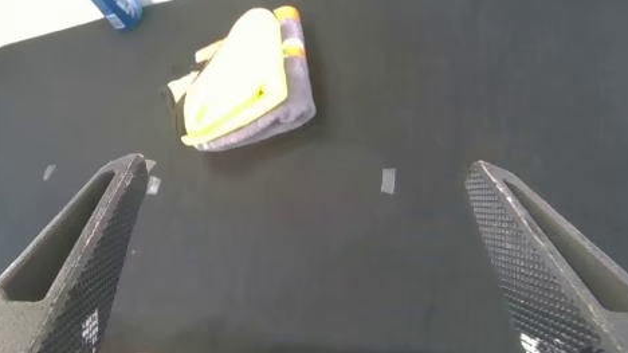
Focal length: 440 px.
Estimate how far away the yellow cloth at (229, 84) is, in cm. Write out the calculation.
Actual size ≈ 15.1 cm
Opposite edges: (184, 122), (281, 43)
Apparent size = √((281 − 184)² + (122 − 43)²) = 125 px
Depth = focal length × actual size / apparent size = 440 × 15.1 / 125 = 53.2 cm
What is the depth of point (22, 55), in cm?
96.2
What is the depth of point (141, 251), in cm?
56.1
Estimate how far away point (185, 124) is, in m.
0.53
